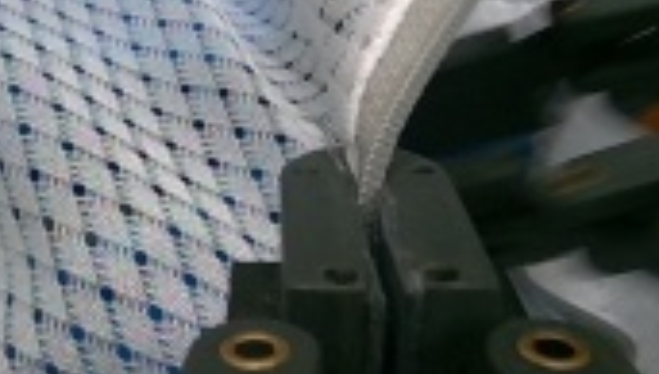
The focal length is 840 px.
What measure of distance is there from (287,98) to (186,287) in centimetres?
3.3

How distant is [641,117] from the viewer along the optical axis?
15.9cm

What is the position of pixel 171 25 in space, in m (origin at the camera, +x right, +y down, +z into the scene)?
(-0.027, -0.027, 0.139)

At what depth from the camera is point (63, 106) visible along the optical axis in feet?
0.433

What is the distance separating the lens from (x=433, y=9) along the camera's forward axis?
12.0 centimetres

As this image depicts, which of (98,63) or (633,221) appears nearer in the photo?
(633,221)

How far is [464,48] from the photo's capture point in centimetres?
16.3

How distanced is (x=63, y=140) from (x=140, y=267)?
0.025 metres

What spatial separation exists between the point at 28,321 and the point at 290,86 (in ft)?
0.182

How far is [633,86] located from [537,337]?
0.096 meters

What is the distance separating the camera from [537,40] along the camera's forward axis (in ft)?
0.504

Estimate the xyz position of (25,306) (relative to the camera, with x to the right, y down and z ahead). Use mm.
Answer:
(-48, 19, 130)

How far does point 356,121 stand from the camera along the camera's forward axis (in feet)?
0.368

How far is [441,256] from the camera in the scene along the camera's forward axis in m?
0.082

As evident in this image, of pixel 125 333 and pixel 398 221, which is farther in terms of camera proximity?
pixel 125 333

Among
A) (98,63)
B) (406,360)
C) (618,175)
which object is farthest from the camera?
(98,63)

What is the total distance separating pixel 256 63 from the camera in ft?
0.451
